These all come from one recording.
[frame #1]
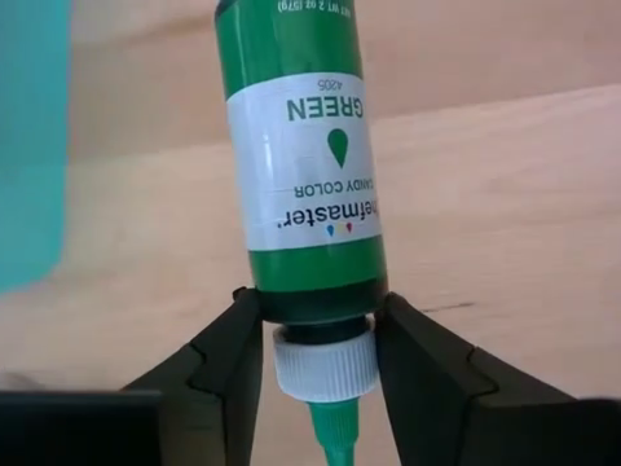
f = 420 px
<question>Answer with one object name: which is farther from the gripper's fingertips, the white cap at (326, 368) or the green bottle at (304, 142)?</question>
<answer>The green bottle</answer>
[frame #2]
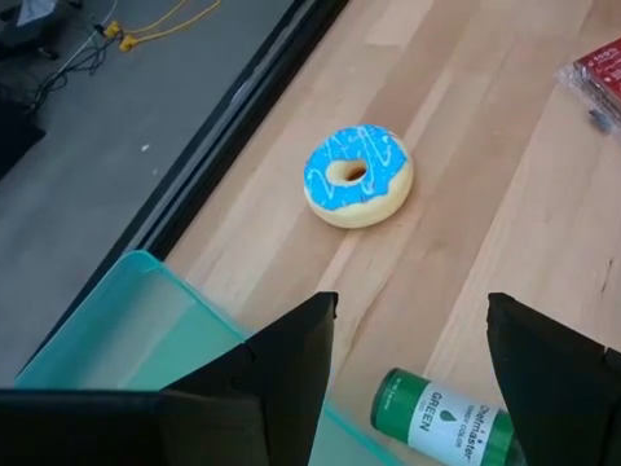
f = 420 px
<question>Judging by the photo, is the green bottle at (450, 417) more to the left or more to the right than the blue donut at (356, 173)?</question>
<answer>Right</answer>
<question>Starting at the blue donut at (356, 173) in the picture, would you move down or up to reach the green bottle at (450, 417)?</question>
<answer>Down</answer>
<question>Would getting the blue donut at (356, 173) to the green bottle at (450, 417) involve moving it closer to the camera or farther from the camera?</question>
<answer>Closer</answer>
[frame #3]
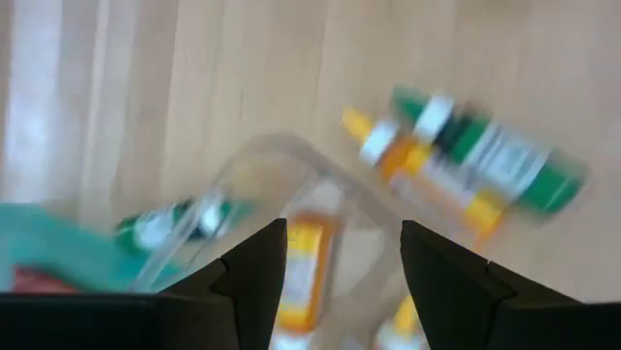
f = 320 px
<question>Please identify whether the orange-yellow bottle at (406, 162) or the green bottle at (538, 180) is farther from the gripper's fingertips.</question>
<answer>The green bottle</answer>
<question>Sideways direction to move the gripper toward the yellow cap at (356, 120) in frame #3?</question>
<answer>Right</answer>
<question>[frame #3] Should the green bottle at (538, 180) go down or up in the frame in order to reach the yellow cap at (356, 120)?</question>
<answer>Up</answer>
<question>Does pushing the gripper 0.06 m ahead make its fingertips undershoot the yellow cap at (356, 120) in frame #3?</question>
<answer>Yep</answer>
